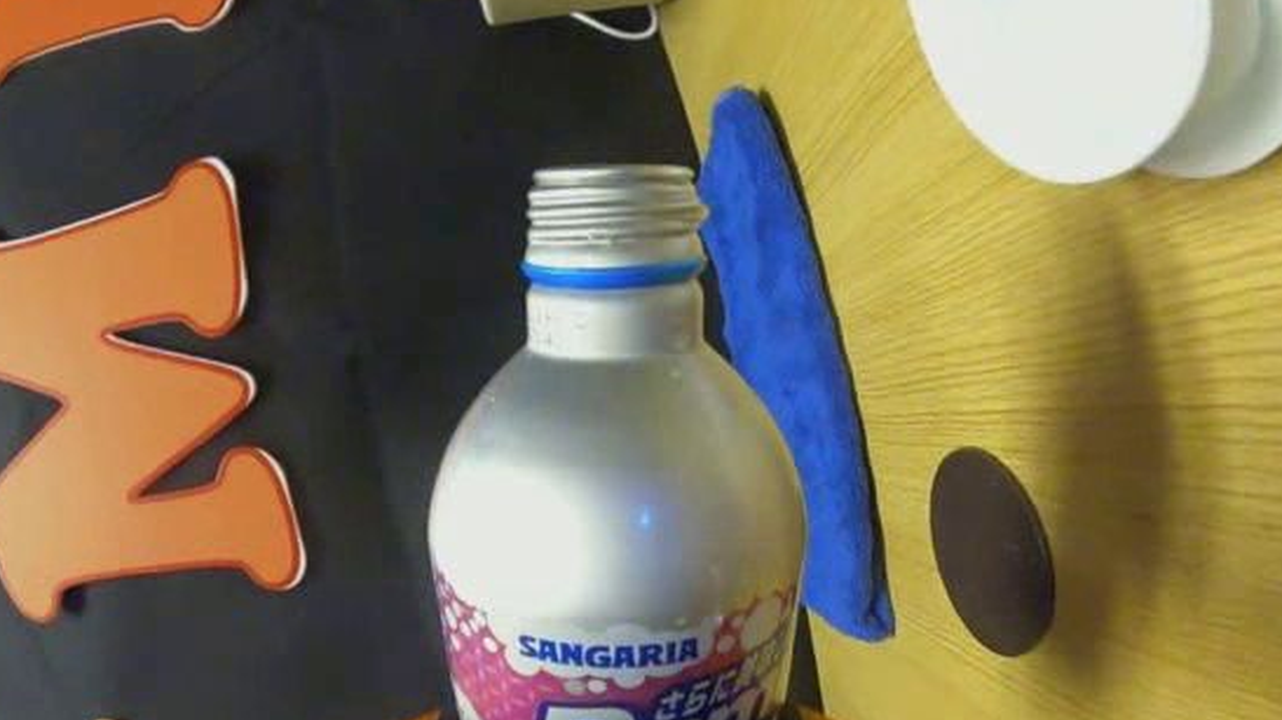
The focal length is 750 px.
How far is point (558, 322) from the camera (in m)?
0.099
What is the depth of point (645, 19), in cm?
52.6
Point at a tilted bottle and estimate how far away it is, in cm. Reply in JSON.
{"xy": [615, 596], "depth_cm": 9.1}
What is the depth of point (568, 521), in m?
0.092
